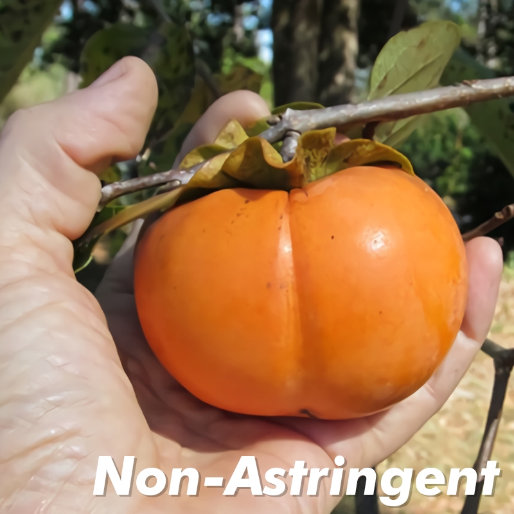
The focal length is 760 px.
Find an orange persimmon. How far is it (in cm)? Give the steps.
Location: (304, 295)
Endpoints: (137, 310), (466, 277)
Span in the image = sqrt((466 - 137)^2 + (310 - 277)^2) = 331 px
Actual span: about 8.4 cm
Distance = focal length * actual span / span in the image = 760 * 8.4 / 331 = 19.3 cm
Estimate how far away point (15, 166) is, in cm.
21.2
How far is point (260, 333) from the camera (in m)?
0.190
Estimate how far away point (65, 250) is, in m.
0.219
